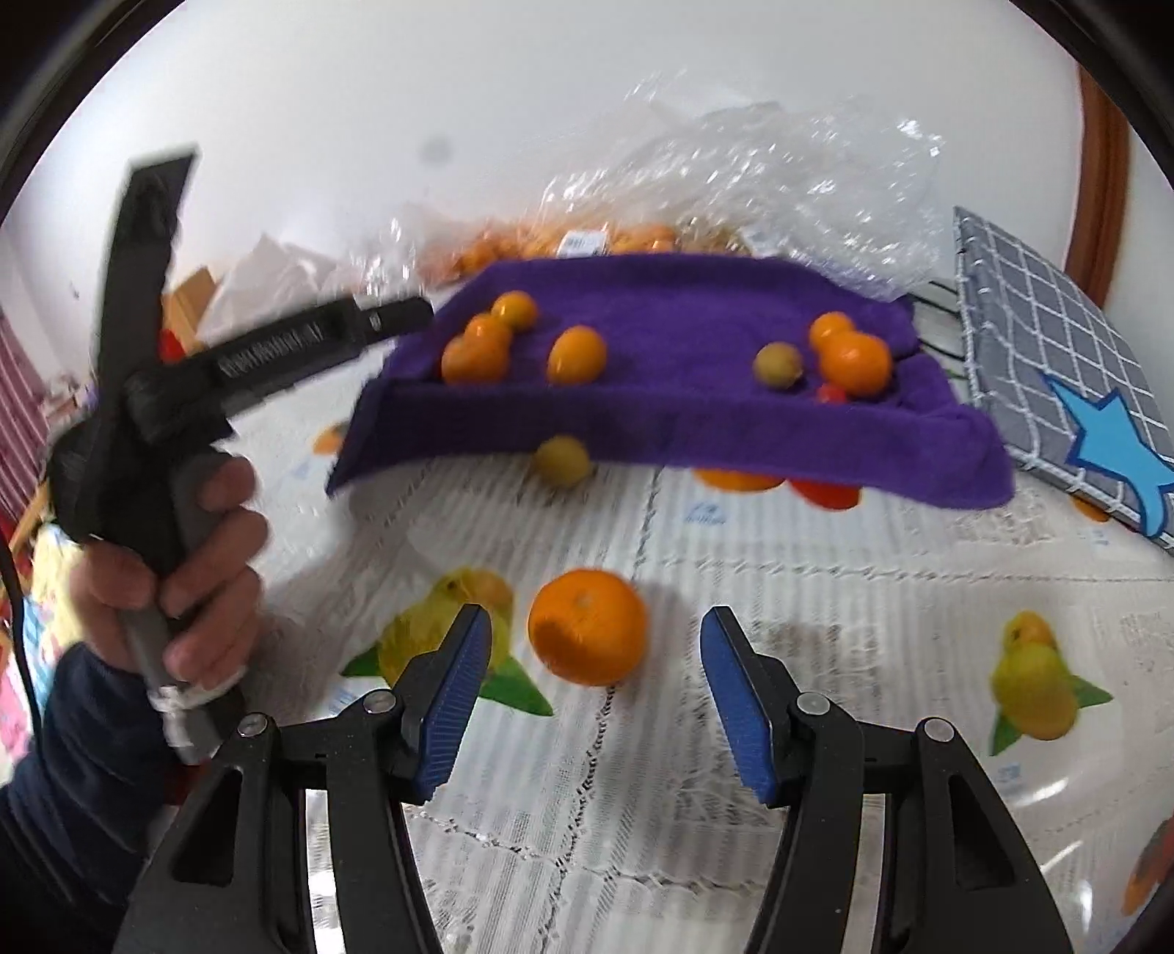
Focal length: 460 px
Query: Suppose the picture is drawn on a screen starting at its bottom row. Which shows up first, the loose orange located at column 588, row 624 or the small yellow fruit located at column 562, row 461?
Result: the loose orange
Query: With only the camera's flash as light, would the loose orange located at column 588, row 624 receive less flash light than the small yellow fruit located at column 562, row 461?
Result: no
